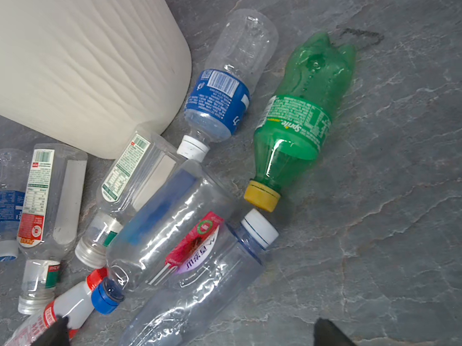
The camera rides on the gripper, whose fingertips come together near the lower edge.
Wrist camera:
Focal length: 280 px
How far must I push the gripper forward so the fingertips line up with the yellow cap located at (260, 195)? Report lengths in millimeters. ~156 millimeters
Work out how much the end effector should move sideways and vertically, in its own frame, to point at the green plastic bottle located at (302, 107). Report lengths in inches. Right 3.9 inches / up 1.0 inches
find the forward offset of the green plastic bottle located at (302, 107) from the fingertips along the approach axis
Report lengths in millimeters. ~179 millimeters
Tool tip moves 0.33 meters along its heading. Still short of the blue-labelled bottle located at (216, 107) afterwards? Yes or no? No
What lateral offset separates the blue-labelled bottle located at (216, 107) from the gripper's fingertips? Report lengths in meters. Right 0.029 meters
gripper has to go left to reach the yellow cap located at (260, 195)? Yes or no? No
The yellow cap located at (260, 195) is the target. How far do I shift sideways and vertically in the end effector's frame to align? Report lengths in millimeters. Right 65 millimeters / down 42 millimeters
